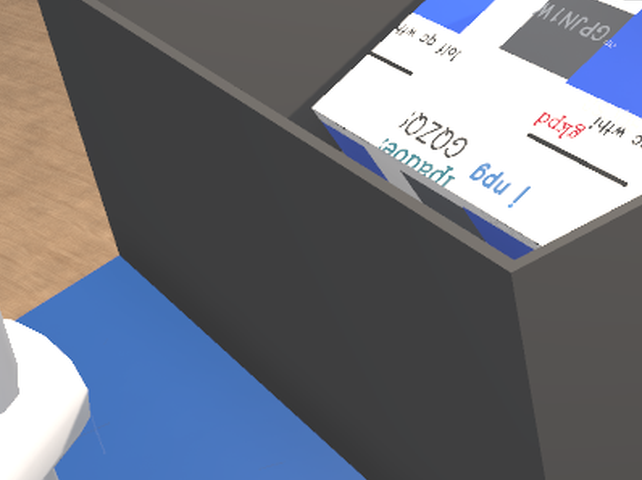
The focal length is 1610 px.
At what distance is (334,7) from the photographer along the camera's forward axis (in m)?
0.883

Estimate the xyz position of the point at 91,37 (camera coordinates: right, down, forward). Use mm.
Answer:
(-106, -93, 747)

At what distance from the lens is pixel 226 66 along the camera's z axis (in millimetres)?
862

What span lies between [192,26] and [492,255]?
39.5 centimetres

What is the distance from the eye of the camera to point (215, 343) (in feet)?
2.571

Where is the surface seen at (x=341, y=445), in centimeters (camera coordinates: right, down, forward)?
(0.9, 8.8, 68.3)

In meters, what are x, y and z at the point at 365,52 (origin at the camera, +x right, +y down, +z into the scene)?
(0.025, -0.105, 0.904)

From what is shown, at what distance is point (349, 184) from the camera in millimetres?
553

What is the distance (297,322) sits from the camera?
2.179 feet

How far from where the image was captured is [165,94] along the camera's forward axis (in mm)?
687

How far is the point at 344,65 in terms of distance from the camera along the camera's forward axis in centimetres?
90.0

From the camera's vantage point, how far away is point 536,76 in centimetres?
76.9

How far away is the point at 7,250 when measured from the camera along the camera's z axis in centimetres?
288.0
